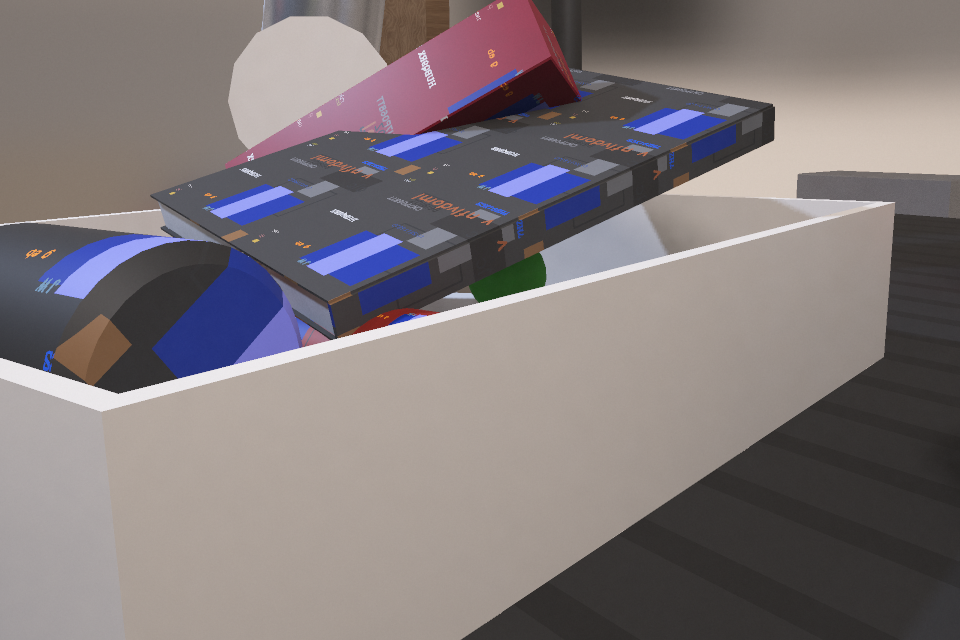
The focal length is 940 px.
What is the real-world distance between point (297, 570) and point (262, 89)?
0.502 metres

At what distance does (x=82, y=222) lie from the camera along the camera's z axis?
1.443 ft

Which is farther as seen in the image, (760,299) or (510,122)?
(510,122)

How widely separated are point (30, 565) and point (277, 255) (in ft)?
0.576

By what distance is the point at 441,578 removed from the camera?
0.680 ft

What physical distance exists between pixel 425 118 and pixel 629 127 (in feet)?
0.304

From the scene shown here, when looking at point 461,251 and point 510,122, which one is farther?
point 510,122

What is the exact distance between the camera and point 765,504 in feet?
0.942

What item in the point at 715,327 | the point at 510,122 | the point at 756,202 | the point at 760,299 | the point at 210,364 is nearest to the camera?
the point at 210,364

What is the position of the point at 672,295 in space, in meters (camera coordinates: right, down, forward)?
(0.057, -0.007, 0.277)

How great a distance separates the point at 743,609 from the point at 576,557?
46 millimetres

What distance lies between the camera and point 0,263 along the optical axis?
0.274 m

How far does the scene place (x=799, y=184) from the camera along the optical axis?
9.889 feet

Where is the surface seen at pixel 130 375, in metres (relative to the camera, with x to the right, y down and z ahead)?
(-0.090, 0.014, 0.243)

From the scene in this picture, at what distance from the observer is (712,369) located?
1.001ft

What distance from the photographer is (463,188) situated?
0.361 m

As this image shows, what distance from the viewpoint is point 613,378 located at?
0.256 m

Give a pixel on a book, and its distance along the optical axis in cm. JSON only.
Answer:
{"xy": [456, 194], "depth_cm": 35.6}
